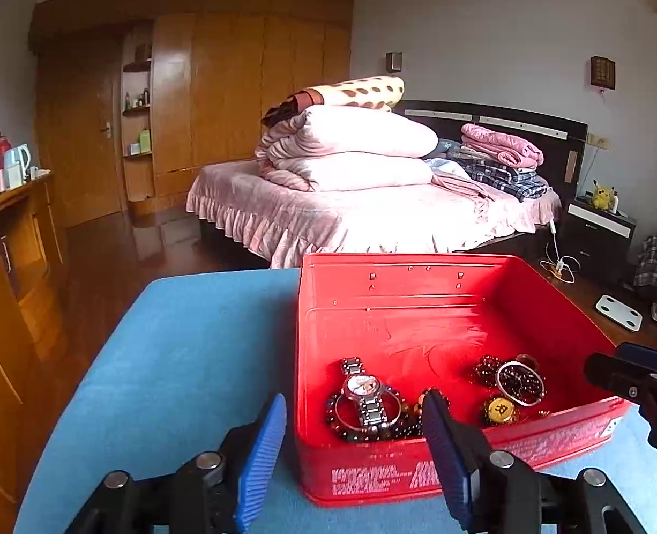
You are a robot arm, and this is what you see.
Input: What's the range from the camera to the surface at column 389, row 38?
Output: Measured from the camera, the surface at column 389, row 38 is 2.95m away.
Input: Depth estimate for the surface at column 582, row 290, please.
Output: The surface at column 582, row 290 is at a depth of 1.50m.
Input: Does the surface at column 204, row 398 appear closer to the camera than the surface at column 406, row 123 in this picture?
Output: Yes
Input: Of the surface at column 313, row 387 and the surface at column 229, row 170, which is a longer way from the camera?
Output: Of the surface at column 313, row 387 and the surface at column 229, row 170, the one farther from the camera is the surface at column 229, row 170.
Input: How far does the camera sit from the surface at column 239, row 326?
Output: The z-distance from the camera to the surface at column 239, row 326 is 0.33m.
